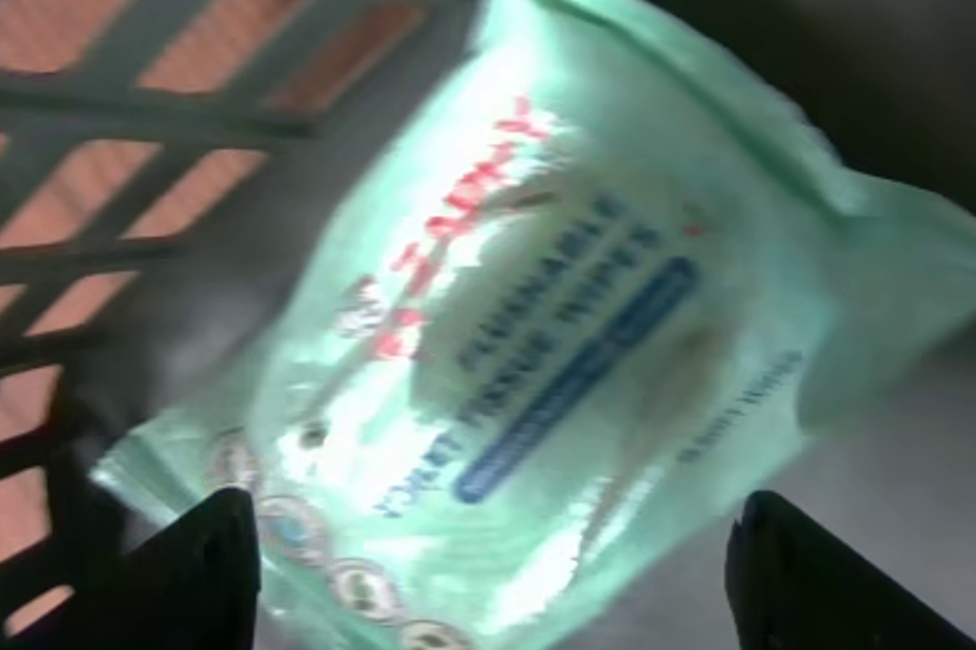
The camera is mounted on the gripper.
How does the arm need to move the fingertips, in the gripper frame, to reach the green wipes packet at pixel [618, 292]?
Relative to the gripper's fingertips, the green wipes packet at pixel [618, 292] is positioned 0.018 metres to the right, 0.019 metres up and 0.024 metres forward.

